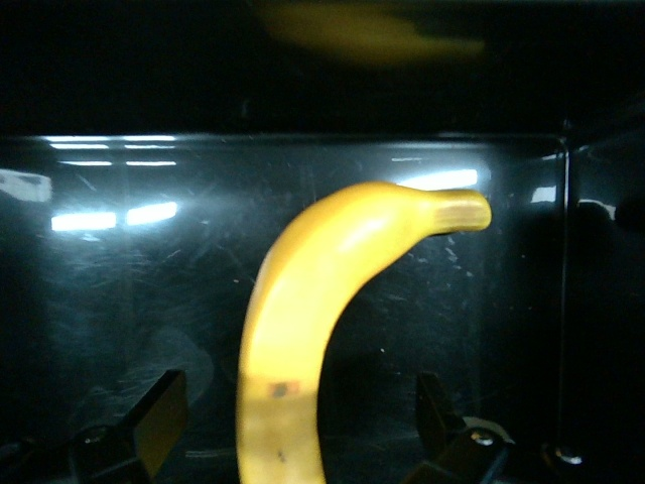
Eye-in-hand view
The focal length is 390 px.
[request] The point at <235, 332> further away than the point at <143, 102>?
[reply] yes
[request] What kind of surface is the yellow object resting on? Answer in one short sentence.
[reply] It is resting on a shiny, dark, scratched surface that reflects light.
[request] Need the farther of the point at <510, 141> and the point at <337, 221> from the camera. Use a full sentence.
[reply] Of the point at <510, 141> and the point at <337, 221>, the more distant from the viewpoint is the point at <510, 141>.
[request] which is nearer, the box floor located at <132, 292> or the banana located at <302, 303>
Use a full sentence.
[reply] The nearer to the camera, of the box floor located at <132, 292> and the banana located at <302, 303>, is the banana.
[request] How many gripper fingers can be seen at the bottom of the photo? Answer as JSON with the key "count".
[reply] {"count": 2}
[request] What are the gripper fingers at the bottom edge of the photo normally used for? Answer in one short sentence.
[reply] They are used for grasping and holding objects.
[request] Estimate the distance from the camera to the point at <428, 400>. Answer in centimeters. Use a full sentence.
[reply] Relative to the camera, the point at <428, 400> sits at a depth of 13.1 cm.
